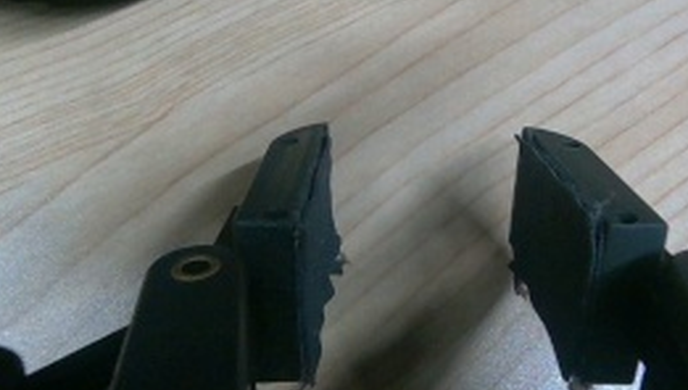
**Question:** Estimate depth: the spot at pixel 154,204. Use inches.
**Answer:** 4.4 inches

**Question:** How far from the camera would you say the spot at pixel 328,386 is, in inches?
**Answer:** 4.0 inches

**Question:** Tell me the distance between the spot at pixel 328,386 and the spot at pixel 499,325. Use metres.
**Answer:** 0.033 metres

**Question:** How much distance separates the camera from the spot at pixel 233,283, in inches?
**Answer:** 2.7 inches

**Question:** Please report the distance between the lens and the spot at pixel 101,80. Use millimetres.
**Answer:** 121 millimetres

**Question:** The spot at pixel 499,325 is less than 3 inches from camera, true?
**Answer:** nope

